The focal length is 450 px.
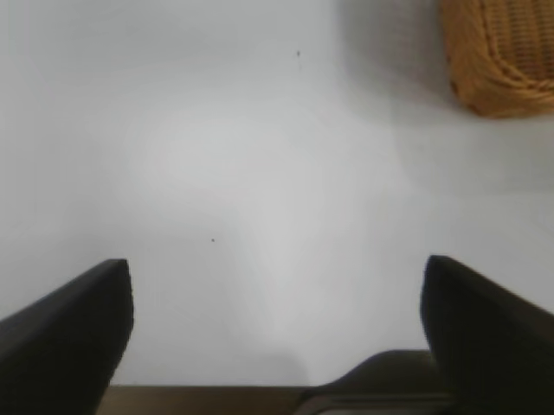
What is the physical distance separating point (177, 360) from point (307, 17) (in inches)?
11.38

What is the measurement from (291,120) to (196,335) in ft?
0.577

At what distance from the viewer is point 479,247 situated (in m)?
0.341

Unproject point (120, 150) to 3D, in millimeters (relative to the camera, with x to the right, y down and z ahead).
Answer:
(-122, -34, 339)

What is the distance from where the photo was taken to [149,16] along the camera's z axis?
371mm

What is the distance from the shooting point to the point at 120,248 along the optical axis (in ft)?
1.048

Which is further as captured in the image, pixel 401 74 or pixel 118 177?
pixel 401 74

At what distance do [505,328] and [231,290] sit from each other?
24.7 centimetres

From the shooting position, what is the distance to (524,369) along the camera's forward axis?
0.259 feet

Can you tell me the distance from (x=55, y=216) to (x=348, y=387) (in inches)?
9.35

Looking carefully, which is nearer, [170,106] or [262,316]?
[262,316]

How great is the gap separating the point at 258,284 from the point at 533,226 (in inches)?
8.56

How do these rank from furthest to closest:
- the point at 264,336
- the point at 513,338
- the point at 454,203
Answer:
the point at 454,203
the point at 264,336
the point at 513,338

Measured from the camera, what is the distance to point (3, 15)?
1.190 feet

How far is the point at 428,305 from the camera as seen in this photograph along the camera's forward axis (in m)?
0.120

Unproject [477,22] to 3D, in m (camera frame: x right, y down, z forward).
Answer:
(0.119, -0.106, 0.275)

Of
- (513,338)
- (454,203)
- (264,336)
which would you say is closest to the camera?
(513,338)

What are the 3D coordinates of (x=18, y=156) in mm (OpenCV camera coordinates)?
(-195, -29, 333)

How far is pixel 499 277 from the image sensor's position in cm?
33.6

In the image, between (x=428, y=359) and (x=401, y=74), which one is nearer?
(x=428, y=359)

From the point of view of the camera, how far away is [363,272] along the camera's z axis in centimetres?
32.5

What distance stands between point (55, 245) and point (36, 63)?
0.147m

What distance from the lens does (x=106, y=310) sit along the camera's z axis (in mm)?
107
